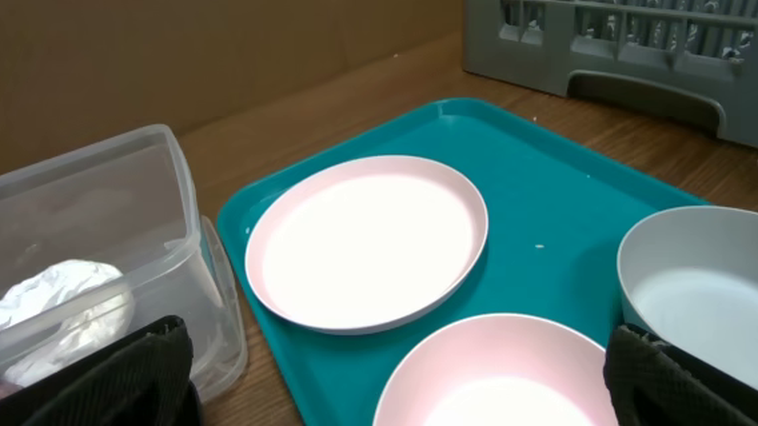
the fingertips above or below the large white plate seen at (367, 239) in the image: below
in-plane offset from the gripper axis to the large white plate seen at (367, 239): left 2.6 cm, down 11.8 cm
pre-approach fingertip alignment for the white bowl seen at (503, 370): right 5.5 cm, down 11.4 cm
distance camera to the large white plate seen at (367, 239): 34.6 cm
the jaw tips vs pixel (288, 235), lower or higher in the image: lower
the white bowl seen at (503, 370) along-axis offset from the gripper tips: 9.1 cm
